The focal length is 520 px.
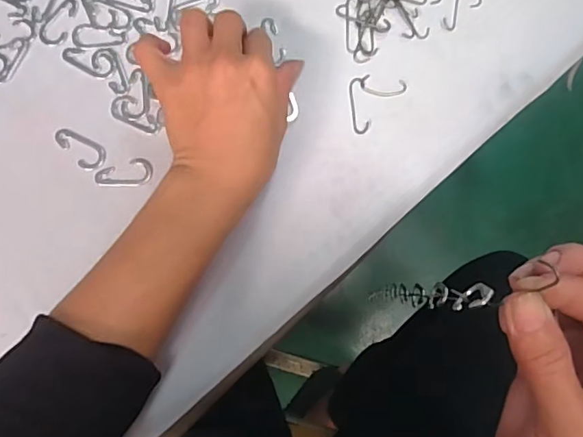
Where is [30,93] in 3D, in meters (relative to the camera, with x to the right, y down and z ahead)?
(-0.178, -0.086, 0.369)

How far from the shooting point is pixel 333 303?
1.10 metres

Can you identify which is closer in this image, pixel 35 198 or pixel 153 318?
pixel 153 318

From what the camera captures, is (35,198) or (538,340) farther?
(35,198)

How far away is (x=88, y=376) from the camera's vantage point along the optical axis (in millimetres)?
260

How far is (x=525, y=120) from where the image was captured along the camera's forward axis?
3.733 ft

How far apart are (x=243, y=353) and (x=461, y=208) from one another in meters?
0.91

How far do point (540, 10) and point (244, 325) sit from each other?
1.045 ft

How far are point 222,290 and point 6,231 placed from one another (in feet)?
0.48

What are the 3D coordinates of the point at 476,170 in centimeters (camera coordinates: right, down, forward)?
(42.0, -10.9, 113.7)

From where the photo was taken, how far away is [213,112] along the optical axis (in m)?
0.30

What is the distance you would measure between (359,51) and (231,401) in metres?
0.28

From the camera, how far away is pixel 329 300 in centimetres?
110.4

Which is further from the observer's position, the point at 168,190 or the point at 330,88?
the point at 330,88

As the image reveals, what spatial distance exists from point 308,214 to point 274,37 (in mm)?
131

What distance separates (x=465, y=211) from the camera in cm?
114.4

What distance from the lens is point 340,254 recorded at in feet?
1.16

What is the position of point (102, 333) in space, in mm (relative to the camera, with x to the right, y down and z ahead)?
(-91, 56, 259)

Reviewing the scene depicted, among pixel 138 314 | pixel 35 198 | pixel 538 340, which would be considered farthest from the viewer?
pixel 35 198

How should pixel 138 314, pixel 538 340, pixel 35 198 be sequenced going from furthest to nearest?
pixel 35 198, pixel 138 314, pixel 538 340

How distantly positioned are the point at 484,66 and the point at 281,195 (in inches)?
6.93

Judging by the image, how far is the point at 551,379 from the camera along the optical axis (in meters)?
0.18

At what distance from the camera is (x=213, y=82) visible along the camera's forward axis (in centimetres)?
29.7
